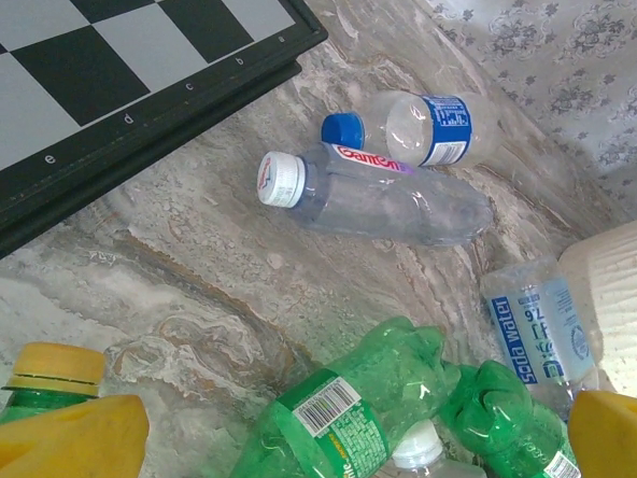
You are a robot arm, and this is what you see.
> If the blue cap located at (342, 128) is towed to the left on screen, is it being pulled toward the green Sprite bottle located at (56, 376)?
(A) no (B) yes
B
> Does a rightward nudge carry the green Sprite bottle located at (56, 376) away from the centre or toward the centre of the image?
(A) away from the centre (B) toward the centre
B
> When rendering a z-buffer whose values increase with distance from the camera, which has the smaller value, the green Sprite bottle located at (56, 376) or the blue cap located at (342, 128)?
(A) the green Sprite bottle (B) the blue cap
A
